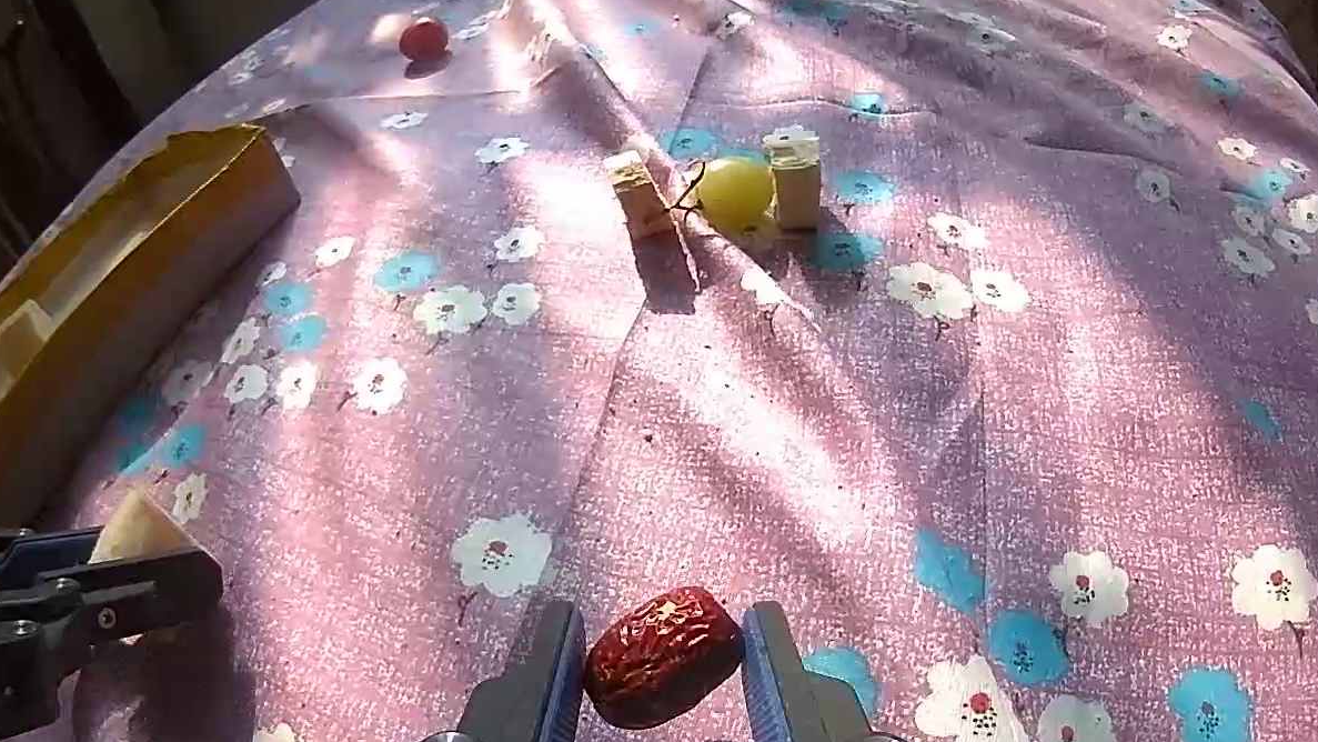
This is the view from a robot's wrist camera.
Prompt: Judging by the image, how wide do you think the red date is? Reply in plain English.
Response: Roughly 0.021 metres.

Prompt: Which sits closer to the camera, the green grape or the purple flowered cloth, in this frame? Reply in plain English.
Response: The purple flowered cloth is in front.

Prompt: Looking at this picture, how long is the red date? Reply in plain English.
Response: close to 0.029 metres

